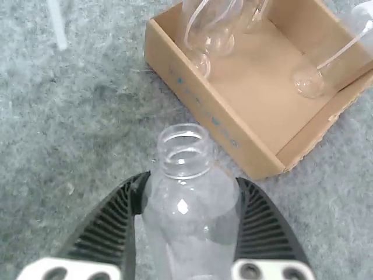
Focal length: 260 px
I need to know which of the spot at (300, 100) and the spot at (122, 177) is farther from the camera.
Options: the spot at (300, 100) | the spot at (122, 177)
Answer: the spot at (300, 100)
I need to know which of the spot at (186, 222) and the spot at (344, 247) is farther from the camera.
Options: the spot at (186, 222) | the spot at (344, 247)
Answer: the spot at (344, 247)
What's the camera depth reading for the spot at (327, 12)?
Options: 246mm | 504mm | 120mm
Answer: 246mm
